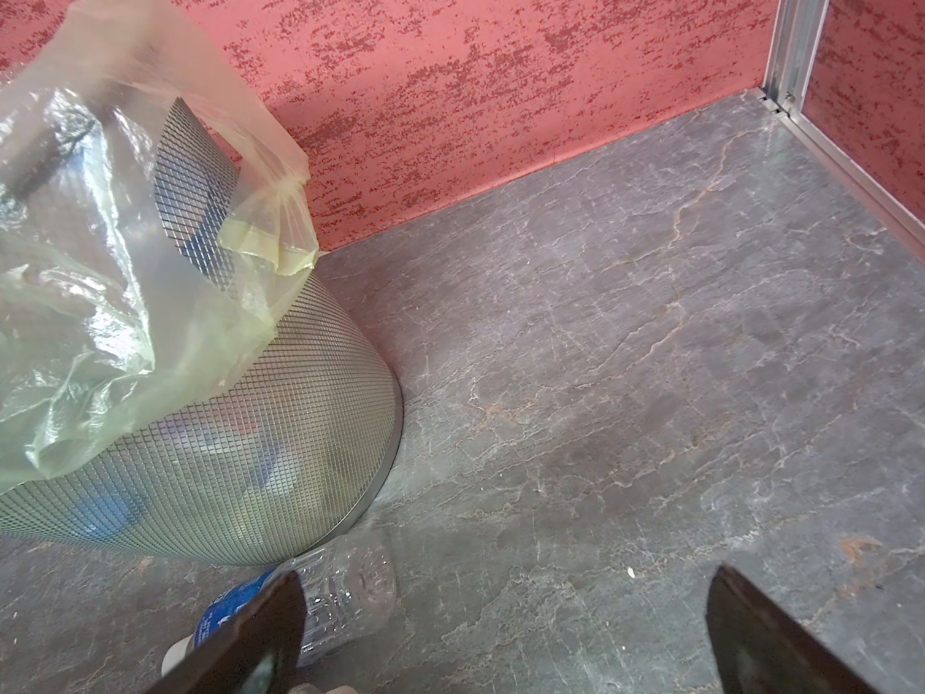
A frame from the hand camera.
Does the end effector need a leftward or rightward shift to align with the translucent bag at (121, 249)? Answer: Left.
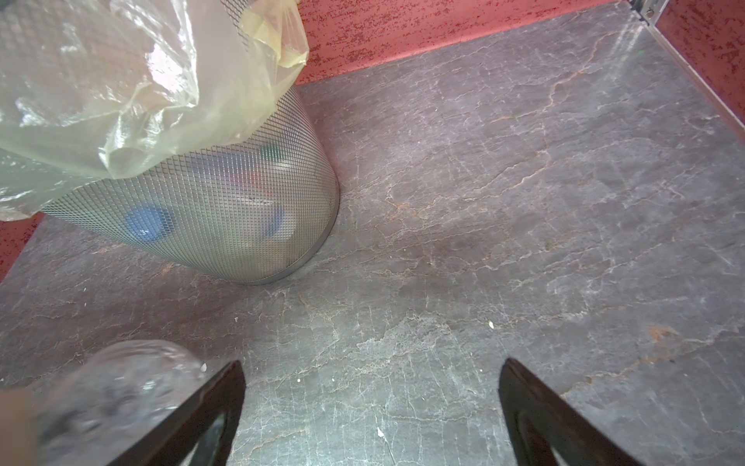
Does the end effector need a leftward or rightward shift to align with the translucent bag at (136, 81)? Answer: Left.
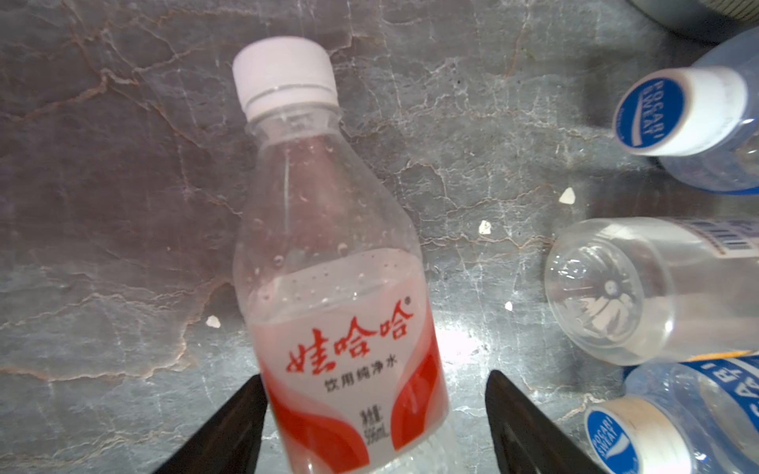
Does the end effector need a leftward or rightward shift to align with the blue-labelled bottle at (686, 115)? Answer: Right.
